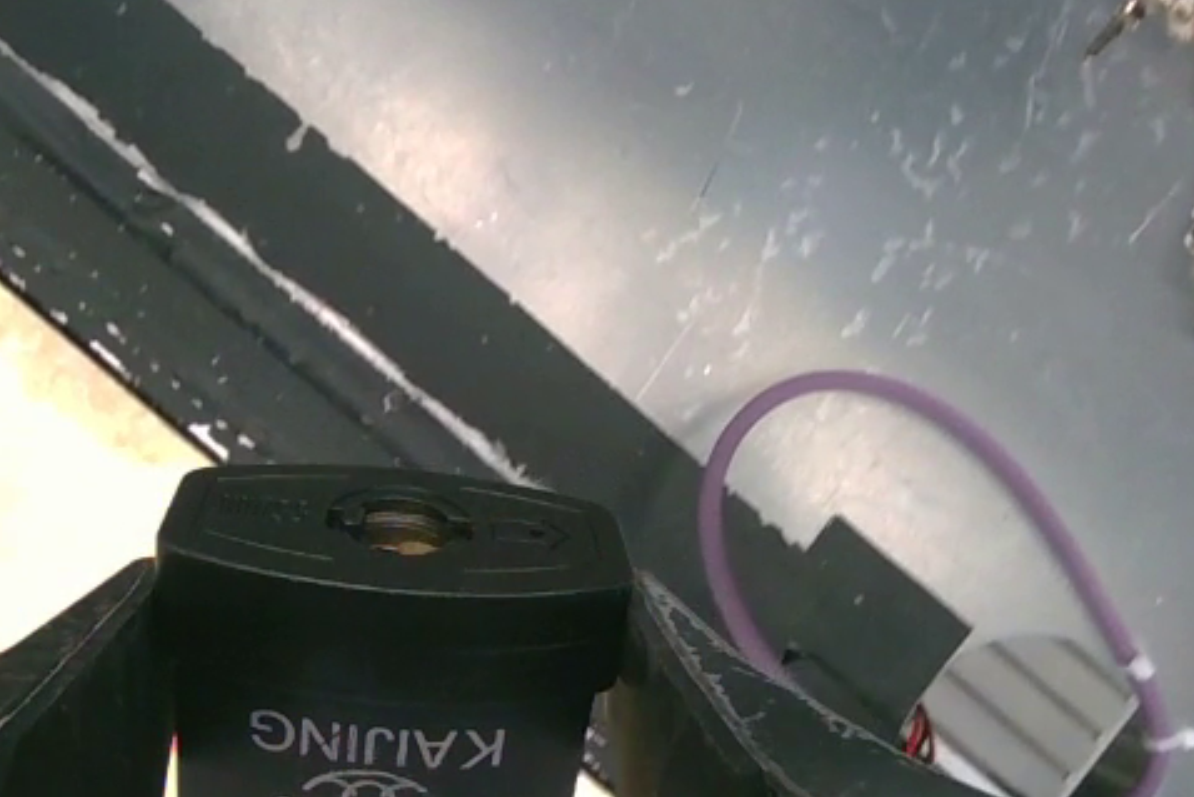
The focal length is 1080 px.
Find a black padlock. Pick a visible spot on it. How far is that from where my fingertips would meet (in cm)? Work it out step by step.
Where the fingertips would meet: at (395, 593), depth ≈ 14.8 cm
Black padlock: at (388, 608), depth ≈ 11.8 cm
Ahead = object depth − fingertip depth = 11.8 − 14.8 = -3.0 cm
Right of the fingertips ≈ 0.1 cm
Down from the fingertips ≈ -0.3 cm
Total distance = √(ahead² + right² + down²) = √((-3.0)² + 0.1² + (-0.3)²) = 3.0 cm
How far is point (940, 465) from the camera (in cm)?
39.1
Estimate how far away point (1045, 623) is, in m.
0.391
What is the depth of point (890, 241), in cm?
39.4
